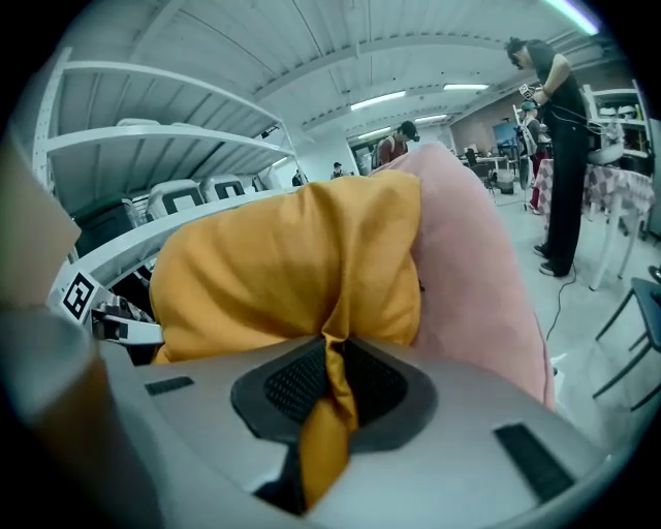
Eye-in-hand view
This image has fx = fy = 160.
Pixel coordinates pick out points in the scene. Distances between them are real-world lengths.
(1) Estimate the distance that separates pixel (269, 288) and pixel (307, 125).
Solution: 488.3 cm
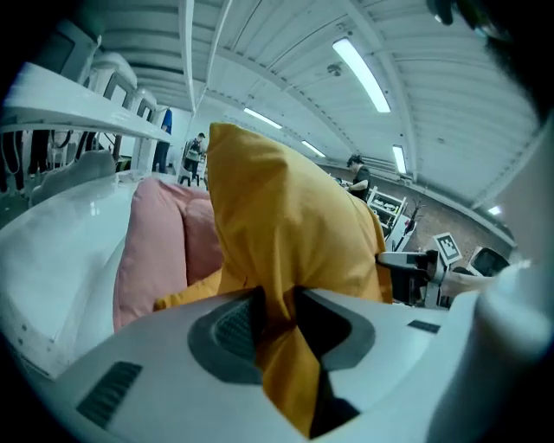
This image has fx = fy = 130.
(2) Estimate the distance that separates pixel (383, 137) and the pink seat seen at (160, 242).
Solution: 393.3 cm
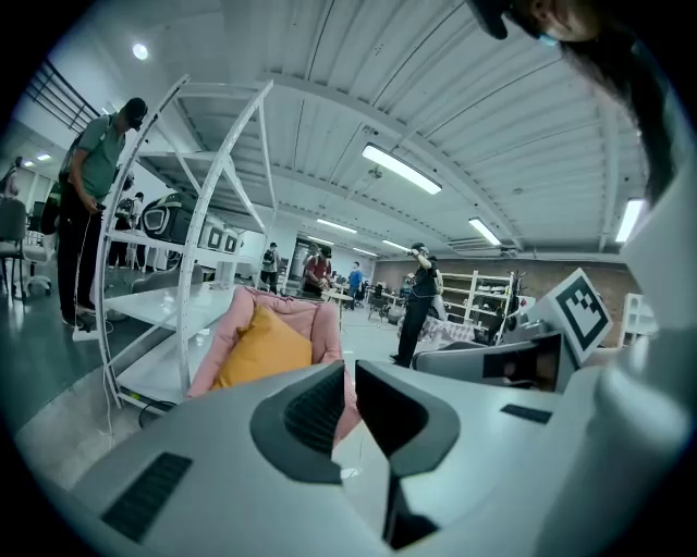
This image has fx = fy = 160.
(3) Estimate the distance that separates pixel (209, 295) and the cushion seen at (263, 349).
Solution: 112.8 cm
